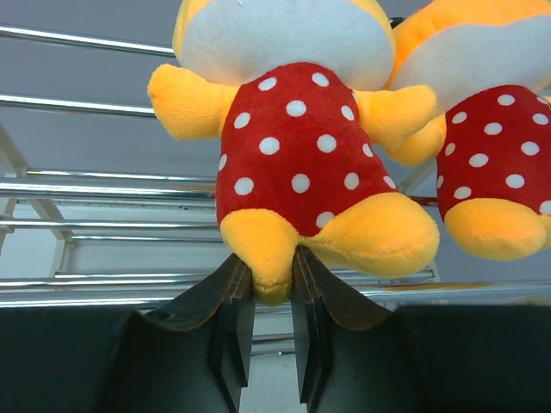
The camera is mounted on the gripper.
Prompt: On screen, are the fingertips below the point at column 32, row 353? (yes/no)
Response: no

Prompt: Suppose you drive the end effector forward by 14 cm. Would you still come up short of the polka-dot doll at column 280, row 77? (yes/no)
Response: no

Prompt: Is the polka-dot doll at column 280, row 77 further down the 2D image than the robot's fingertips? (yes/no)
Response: no

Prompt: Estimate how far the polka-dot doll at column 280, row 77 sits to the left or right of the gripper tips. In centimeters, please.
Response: 0.6 right

